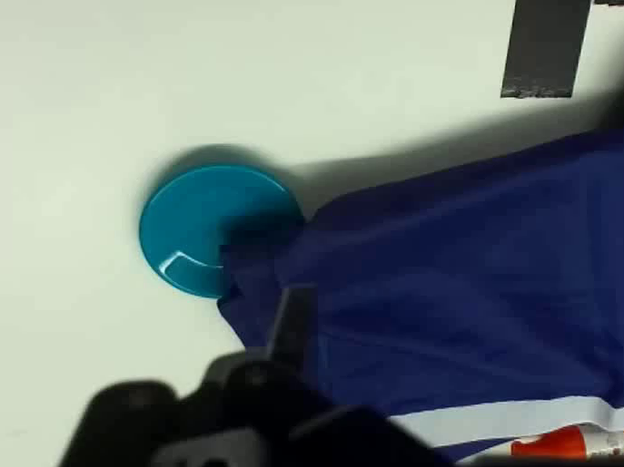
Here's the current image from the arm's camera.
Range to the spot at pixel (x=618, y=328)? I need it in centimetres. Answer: 45.5
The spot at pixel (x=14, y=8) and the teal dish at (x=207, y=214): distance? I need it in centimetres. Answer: 14.8
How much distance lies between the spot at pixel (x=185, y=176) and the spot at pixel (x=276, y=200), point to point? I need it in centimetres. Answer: 5.5
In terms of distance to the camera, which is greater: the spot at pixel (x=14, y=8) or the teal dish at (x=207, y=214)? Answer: teal dish at (x=207, y=214)
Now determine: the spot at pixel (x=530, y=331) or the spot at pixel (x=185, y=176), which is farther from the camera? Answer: spot at pixel (x=530, y=331)
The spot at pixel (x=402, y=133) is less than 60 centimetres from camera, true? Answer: Yes.
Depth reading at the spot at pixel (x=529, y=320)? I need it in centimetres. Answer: 45.8
